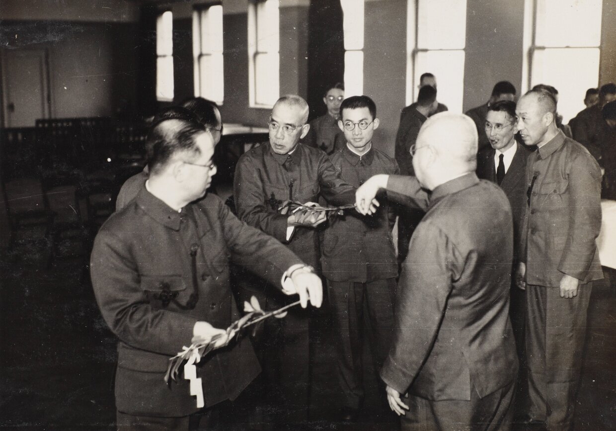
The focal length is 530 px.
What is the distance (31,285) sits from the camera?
4711 mm

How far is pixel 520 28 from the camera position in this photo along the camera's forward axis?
660 centimetres

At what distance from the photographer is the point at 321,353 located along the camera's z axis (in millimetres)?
3686

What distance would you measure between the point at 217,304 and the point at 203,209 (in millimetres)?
361

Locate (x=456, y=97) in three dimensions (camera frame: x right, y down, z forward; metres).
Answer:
(2.02, -1.61, 7.18)

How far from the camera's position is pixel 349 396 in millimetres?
3000

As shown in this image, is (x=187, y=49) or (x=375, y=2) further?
(x=187, y=49)

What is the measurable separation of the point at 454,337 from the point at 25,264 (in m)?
3.93

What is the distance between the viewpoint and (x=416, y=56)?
740 centimetres

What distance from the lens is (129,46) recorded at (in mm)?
6523

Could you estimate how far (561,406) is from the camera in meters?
2.78

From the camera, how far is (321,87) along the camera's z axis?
6957mm

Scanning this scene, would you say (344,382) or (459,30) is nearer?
(344,382)

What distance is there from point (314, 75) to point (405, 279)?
227 inches

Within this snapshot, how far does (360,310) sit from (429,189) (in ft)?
4.66

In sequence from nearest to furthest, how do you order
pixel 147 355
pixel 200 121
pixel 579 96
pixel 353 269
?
1. pixel 147 355
2. pixel 200 121
3. pixel 353 269
4. pixel 579 96

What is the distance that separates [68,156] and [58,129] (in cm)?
49

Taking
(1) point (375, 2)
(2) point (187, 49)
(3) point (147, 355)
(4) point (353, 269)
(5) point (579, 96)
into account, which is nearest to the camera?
(3) point (147, 355)

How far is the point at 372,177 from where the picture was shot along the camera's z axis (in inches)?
90.2

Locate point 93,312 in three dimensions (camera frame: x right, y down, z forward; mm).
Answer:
(-1696, 768, 4172)

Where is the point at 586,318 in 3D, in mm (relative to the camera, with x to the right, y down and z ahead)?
(1500, 557, 2848)

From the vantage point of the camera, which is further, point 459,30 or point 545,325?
point 459,30

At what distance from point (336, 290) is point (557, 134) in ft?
4.89
